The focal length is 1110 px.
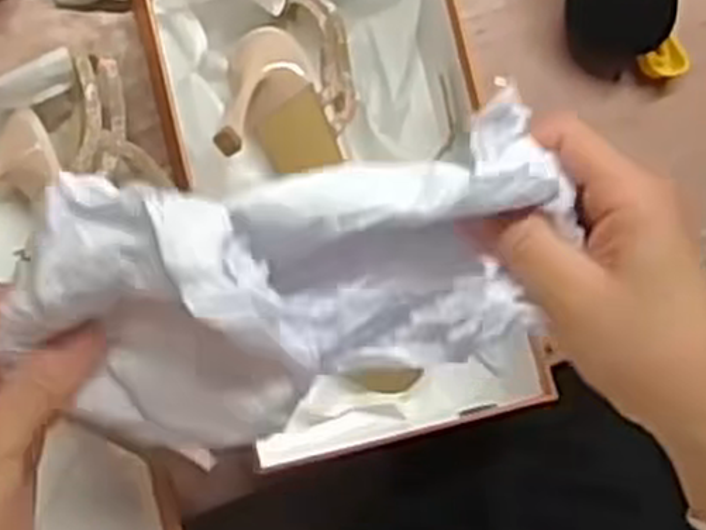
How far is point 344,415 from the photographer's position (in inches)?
25.99

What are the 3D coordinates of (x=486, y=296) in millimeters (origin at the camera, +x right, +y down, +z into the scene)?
(47, 11, 395)

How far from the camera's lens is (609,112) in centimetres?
71.8

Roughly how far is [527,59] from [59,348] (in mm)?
408

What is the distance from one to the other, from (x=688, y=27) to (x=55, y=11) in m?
0.400

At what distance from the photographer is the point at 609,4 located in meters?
0.694

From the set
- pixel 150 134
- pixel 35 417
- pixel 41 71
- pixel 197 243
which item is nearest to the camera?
pixel 197 243

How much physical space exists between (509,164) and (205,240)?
0.354 ft

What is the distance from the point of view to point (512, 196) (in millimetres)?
388

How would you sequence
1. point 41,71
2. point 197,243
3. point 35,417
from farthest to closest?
point 41,71
point 35,417
point 197,243

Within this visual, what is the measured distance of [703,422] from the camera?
392 mm

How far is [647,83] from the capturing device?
72.3 cm

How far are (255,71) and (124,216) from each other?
0.266 m

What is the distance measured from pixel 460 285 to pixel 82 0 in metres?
0.349

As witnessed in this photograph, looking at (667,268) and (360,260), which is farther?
(360,260)

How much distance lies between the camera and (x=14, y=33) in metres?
0.649

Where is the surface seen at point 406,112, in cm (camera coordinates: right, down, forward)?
(3.2, -9.1, 66.6)

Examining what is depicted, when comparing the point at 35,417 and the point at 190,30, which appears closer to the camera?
the point at 35,417

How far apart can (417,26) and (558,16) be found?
108 mm

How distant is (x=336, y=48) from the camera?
0.667 meters

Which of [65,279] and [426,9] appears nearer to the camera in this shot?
[65,279]

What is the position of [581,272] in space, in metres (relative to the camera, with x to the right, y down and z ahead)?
(0.080, 0.003, 0.394)

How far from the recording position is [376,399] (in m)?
0.660
